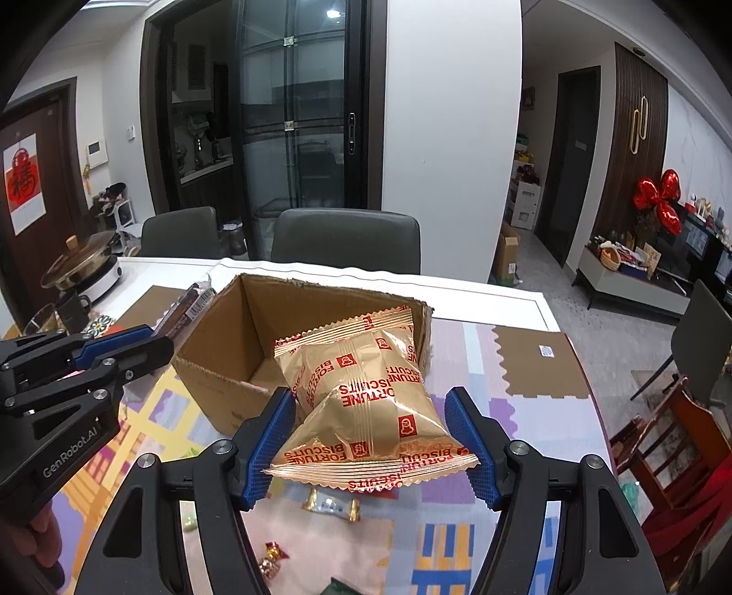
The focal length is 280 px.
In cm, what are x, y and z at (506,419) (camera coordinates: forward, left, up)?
(33.8, -18.8, -14.3)

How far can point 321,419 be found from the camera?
83 mm

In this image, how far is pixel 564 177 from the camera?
229.3 cm

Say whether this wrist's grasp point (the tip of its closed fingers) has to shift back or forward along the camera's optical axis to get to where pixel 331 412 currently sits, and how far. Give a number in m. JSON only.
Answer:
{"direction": "back", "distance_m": 0.046}

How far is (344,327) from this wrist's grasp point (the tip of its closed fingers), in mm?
34

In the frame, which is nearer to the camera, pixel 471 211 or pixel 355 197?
pixel 471 211

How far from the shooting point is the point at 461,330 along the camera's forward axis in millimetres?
485

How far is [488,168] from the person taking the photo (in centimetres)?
108.3

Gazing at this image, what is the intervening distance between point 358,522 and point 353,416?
0.808 feet

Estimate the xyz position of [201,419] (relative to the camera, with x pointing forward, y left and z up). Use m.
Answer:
(0.324, 0.236, -0.146)

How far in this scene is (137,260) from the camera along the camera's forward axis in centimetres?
73.9

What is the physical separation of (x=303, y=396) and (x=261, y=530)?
0.249m

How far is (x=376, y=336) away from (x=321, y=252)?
1.949 ft

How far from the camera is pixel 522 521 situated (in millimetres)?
43

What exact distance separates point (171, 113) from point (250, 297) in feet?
6.581

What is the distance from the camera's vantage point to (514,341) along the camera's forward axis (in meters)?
0.462

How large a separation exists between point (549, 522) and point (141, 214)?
8.204 ft

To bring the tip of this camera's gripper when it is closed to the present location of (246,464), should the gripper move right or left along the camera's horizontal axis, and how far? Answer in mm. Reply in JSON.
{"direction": "left", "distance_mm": 35}

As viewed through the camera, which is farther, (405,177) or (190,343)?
(405,177)

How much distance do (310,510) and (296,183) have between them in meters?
1.541

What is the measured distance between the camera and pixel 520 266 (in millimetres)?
2290

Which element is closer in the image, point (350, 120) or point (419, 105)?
point (419, 105)

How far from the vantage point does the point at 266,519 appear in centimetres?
23.2

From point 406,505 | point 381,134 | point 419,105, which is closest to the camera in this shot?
point 406,505

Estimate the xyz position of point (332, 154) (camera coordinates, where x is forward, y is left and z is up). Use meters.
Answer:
(1.275, 0.194, 0.828)

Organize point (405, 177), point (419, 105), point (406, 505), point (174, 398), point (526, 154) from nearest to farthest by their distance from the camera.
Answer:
1. point (406, 505)
2. point (174, 398)
3. point (419, 105)
4. point (405, 177)
5. point (526, 154)

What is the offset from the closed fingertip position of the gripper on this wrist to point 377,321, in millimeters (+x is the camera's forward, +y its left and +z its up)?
(4, -2, 33)
